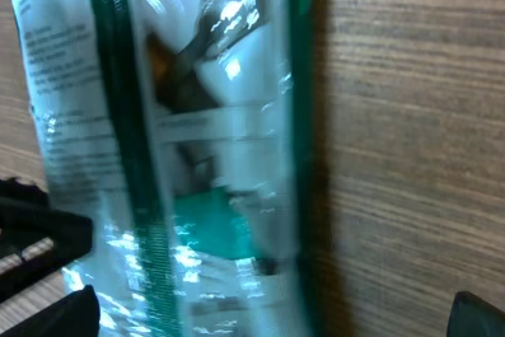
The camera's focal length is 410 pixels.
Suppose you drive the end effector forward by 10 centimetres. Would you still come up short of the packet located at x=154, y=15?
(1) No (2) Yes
1
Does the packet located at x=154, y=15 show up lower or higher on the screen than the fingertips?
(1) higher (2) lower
1
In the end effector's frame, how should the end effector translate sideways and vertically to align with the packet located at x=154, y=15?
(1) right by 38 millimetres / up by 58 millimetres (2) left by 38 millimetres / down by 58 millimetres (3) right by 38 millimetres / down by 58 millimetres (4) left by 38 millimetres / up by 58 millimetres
4
